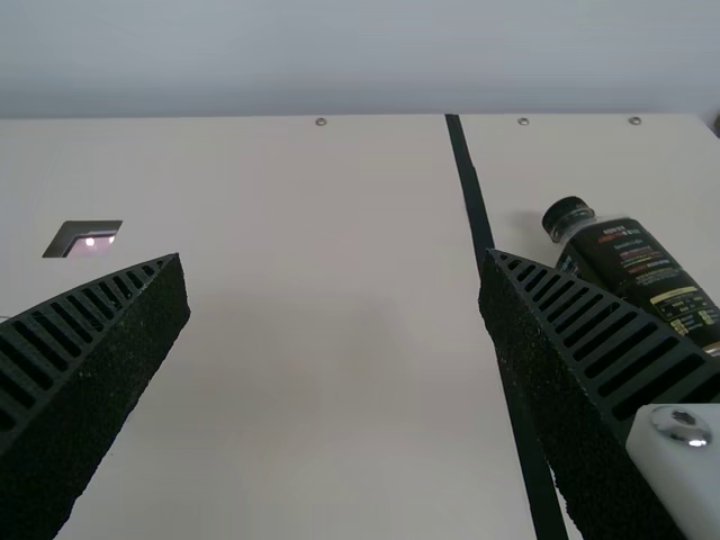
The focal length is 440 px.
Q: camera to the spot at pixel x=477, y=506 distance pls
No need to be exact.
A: 0.28 m
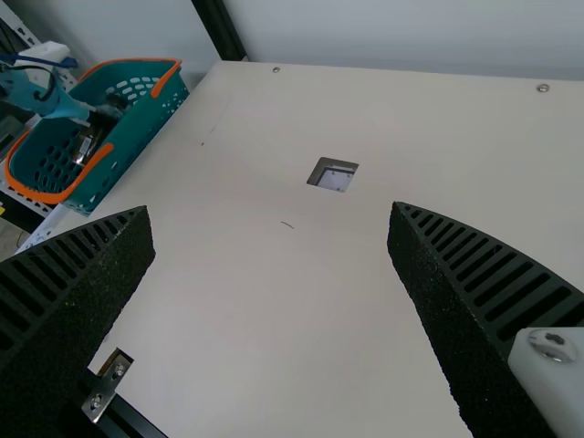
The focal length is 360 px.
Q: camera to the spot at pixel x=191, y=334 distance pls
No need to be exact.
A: 0.45 m
